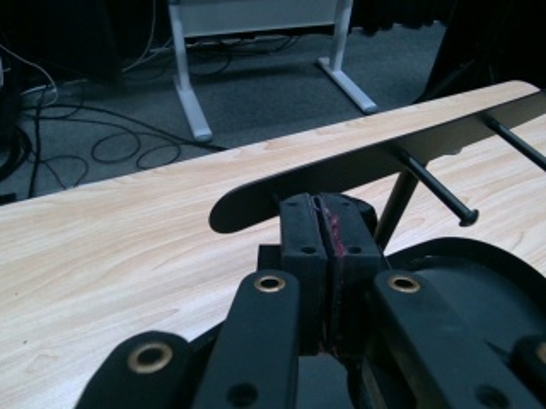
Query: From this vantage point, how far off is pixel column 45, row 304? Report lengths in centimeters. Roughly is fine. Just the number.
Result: 30
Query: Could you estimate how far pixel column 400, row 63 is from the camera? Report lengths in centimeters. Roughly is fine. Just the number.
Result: 193
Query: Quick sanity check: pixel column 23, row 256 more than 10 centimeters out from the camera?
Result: Yes
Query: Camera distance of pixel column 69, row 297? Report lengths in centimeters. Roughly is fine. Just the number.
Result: 31
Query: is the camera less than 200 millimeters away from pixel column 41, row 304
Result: No
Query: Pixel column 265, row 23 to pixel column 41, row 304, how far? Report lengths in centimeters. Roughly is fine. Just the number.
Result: 150
